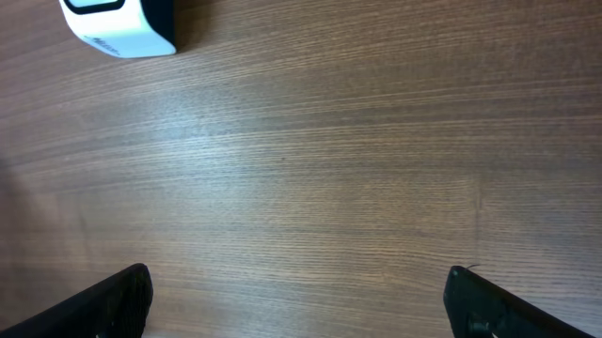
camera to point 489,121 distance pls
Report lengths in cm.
24.4 centimeters
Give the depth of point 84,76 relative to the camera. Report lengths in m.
0.367 meters
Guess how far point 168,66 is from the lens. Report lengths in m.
0.330 meters
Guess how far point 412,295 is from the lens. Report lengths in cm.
27.2 centimeters
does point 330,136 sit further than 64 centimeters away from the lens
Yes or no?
no
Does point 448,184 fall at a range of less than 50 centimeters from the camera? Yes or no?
yes
